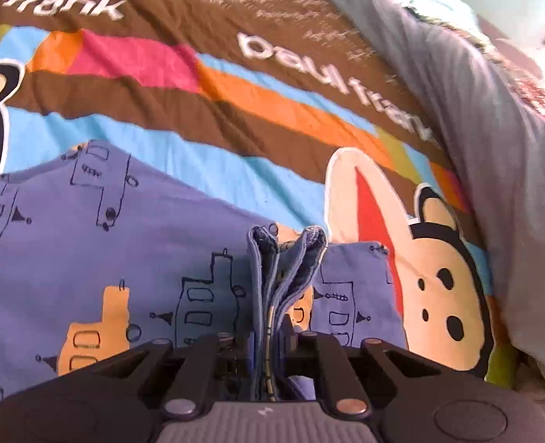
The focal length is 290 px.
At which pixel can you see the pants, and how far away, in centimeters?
(66,261), 13.0 centimeters

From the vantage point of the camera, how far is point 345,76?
447 mm

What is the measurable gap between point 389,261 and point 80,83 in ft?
1.16

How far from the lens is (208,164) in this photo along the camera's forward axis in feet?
0.76

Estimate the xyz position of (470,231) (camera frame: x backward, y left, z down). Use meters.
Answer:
(-0.419, -0.342, 0.008)

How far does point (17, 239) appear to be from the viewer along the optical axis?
0.384 ft

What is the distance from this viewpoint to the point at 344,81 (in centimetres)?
43.2

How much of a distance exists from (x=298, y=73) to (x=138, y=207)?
1.023ft

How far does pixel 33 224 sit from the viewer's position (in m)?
0.13

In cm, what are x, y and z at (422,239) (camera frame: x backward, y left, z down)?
(-33.3, -18.9, 2.0)

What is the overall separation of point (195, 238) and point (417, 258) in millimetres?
258

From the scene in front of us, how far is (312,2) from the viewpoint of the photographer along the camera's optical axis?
0.64 metres

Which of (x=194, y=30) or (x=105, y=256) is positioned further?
(x=194, y=30)

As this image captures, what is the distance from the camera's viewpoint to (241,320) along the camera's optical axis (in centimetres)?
16.9

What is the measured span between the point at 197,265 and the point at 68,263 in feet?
0.26

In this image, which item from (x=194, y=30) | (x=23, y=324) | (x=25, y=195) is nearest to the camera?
(x=23, y=324)

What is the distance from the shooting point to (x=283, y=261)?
0.15 metres

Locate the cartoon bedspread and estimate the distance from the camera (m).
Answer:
(224, 108), 0.271 m
